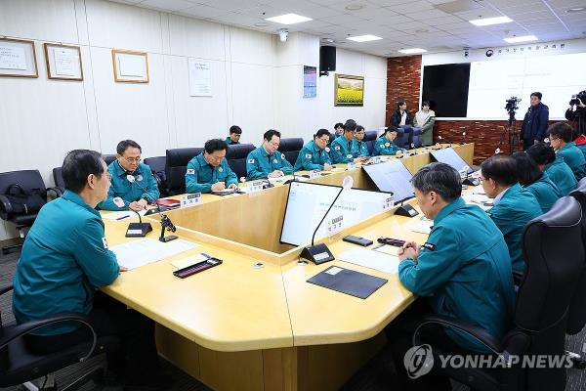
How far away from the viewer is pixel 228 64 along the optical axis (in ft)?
19.4

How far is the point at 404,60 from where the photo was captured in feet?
31.6

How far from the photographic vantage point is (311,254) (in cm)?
171

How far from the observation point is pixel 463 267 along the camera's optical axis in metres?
1.35

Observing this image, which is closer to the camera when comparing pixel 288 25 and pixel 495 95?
pixel 288 25

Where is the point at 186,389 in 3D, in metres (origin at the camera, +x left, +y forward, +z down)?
(0.52, 1.83, 0.95)

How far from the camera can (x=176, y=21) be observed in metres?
5.14

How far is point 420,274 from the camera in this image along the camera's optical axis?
4.50 ft

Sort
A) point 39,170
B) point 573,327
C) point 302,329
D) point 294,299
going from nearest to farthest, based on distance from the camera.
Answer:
point 302,329, point 294,299, point 573,327, point 39,170

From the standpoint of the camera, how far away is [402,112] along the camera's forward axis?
9445mm

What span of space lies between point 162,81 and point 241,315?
15.1 ft

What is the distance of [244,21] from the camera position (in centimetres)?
554

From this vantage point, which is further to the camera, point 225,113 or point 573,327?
point 225,113

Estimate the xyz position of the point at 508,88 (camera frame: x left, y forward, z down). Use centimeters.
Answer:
(-487, 848, -242)

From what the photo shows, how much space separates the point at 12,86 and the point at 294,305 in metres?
4.02

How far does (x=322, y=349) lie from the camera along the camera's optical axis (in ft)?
5.39

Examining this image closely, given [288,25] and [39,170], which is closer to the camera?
[39,170]

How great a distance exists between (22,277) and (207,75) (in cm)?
469

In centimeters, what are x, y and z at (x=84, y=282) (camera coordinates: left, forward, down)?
(83, 150, 35)

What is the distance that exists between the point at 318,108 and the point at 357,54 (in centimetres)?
244

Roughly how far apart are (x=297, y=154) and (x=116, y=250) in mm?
3592

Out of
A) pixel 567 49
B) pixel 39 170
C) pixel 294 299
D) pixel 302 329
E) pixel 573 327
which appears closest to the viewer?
pixel 302 329

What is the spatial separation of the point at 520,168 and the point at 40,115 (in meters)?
4.45
